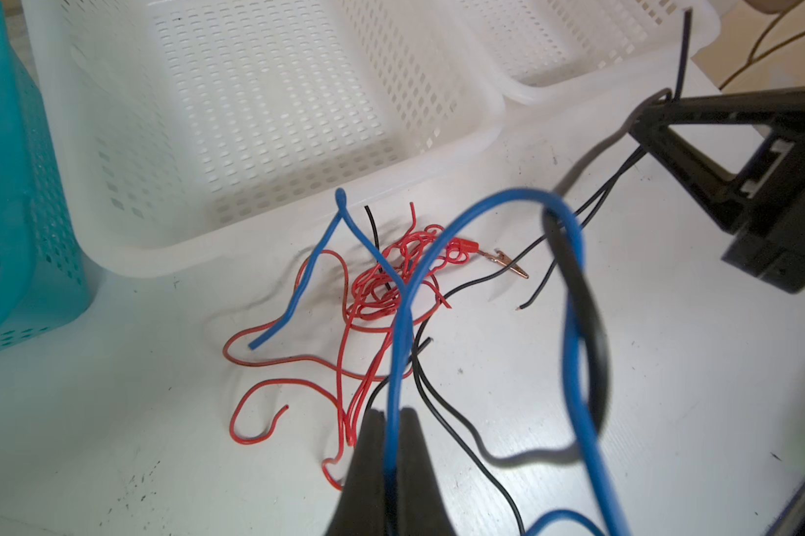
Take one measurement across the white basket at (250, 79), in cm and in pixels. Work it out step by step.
True span ≈ 25.2 cm
Edge pixels: (50, 120), (442, 31)
Span in pixels = √((442 - 50)² + (120 - 31)²) = 402 px
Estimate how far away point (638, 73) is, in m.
0.262
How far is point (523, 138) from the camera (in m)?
0.356
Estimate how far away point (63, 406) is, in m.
0.225
